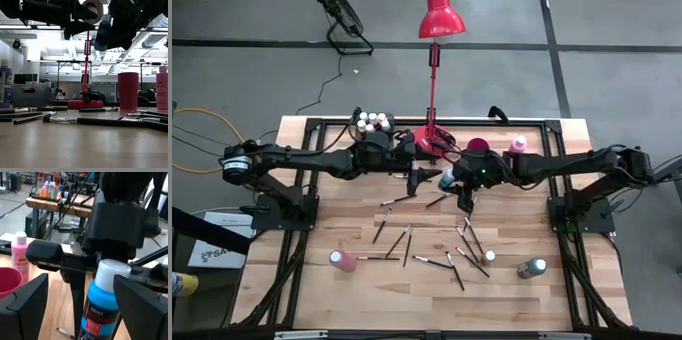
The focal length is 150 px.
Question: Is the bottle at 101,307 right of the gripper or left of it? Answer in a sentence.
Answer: With respect to the fingers, the bottle at 101,307 is located on the right.

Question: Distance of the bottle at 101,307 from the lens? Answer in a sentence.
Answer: Relative to the camera, the bottle at 101,307 sits at a depth of 13.1 centimetres.

